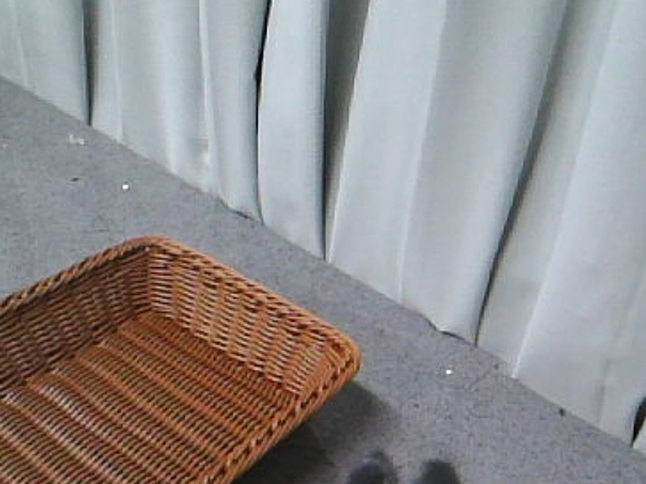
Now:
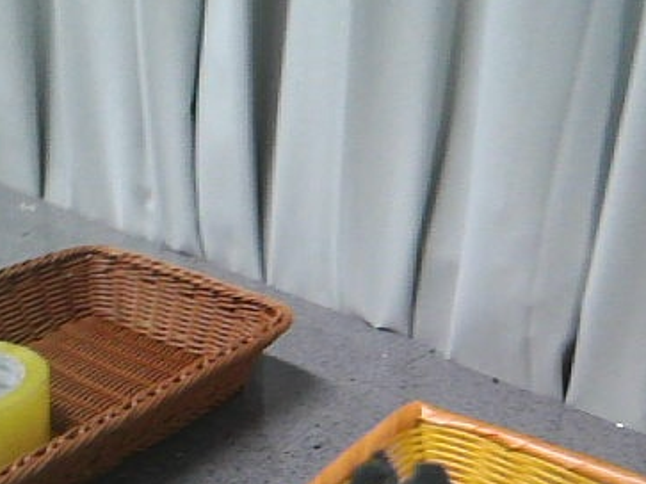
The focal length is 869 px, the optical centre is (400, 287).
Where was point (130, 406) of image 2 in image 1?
out of view
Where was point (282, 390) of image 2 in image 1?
[343, 417]
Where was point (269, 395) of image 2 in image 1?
[331, 424]
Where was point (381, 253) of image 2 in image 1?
[453, 262]
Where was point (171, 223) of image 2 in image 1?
[228, 180]
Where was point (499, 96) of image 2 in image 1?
[607, 148]
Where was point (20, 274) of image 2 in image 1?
[78, 278]
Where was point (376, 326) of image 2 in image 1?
[440, 329]
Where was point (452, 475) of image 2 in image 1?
out of view
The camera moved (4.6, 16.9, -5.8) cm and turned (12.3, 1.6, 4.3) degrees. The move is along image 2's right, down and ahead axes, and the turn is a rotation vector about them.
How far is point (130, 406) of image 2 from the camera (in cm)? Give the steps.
Match in image 1: out of view, so can't triangulate
Depth: about 54.2 cm
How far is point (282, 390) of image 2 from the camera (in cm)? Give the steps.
Match in image 1: (343, 417)
Lens distortion: small
With the camera's turn undone = (343, 417) rotated by (-12.3, -1.6, -4.3) degrees = (332, 623)
Shift in y = 623 - 390 = 233 px
Pixels from centre = 623 - 287 = 336 px
Depth = (focal length * move down - pixels from centre * move ahead) / shift = (869 * 16.9 - 336 * (-5.8)) / 233 = (14686.1 - (-1948.8)) / 233 = 16634.9 / 233 = 71.4 cm
